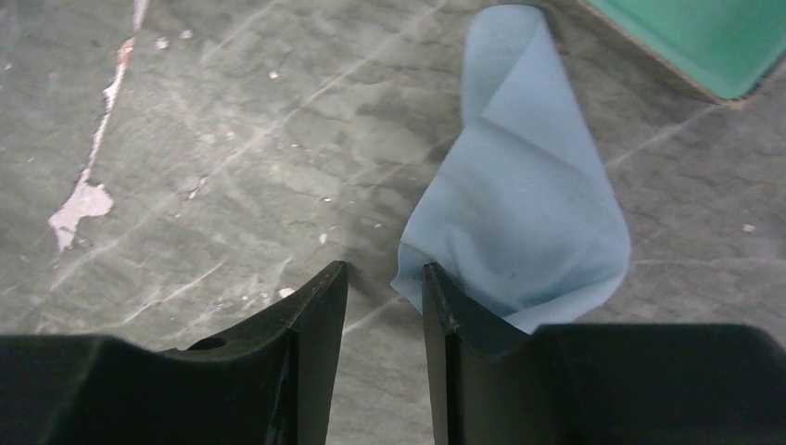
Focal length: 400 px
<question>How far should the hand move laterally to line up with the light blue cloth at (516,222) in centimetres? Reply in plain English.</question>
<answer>To be in line with the light blue cloth, the fingertips should slide 4.6 cm right.</answer>
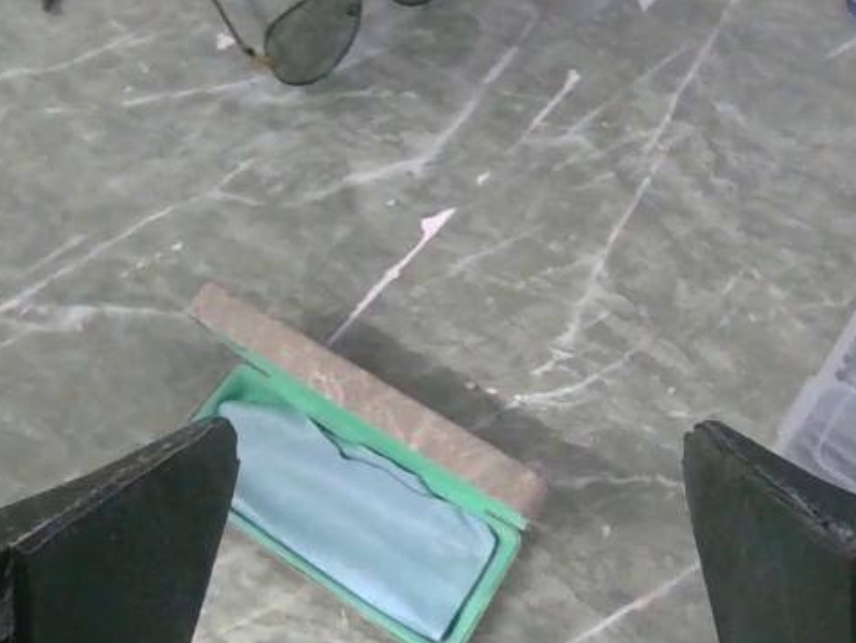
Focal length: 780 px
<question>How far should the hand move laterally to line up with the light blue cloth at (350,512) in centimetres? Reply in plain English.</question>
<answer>To be in line with the light blue cloth, the fingertips should slide 5.7 cm left.</answer>
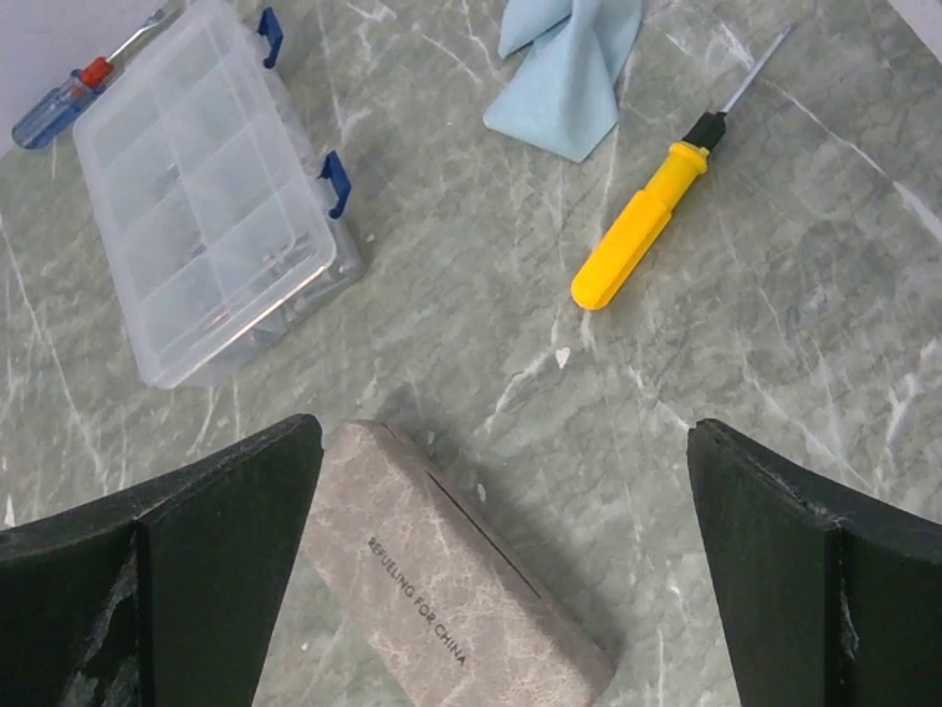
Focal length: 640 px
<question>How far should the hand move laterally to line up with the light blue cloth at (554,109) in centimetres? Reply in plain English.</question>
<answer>To be in line with the light blue cloth, the fingertips should slide 1.7 cm right.</answer>
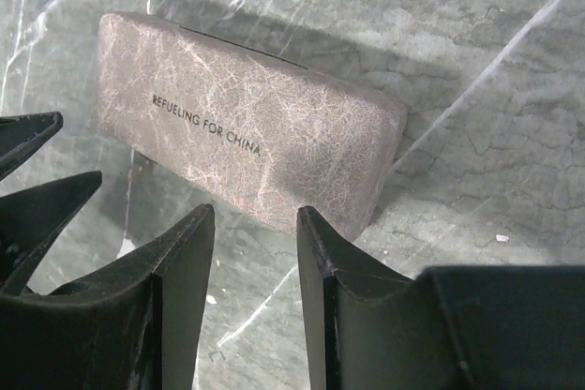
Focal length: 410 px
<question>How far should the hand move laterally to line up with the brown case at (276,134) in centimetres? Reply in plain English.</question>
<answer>To be in line with the brown case, the fingertips should slide 0.8 cm right.</answer>
